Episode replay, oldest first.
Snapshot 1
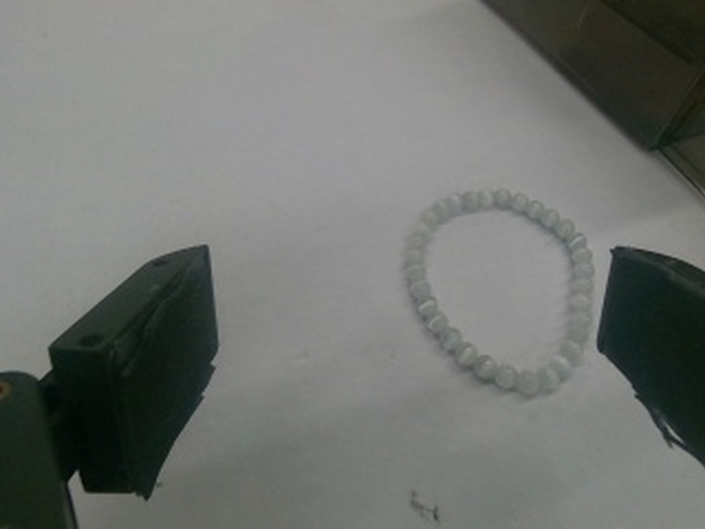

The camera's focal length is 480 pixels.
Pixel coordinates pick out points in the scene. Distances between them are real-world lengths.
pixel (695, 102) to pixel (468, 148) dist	3.0 inches
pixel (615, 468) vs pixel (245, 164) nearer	Pixel (615, 468)
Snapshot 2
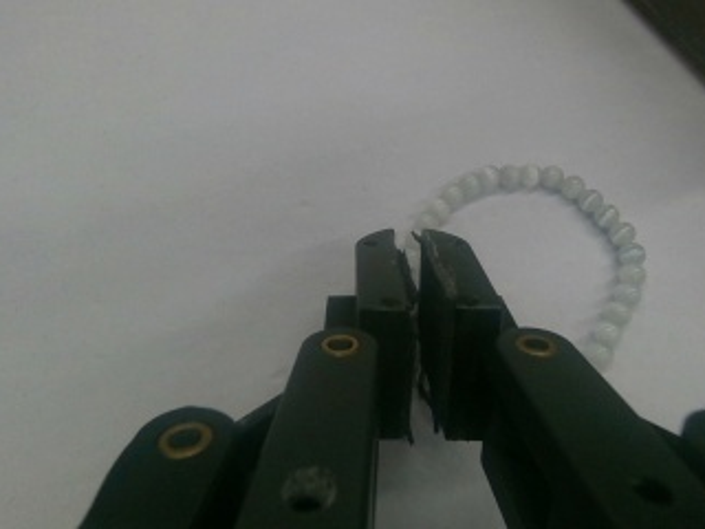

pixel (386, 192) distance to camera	4.9 inches
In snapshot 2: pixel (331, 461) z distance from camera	2.1 inches
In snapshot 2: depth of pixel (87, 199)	4.9 inches
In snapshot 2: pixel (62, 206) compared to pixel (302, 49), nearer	Pixel (62, 206)
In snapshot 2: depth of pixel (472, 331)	3.0 inches
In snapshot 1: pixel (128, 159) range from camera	6.7 inches
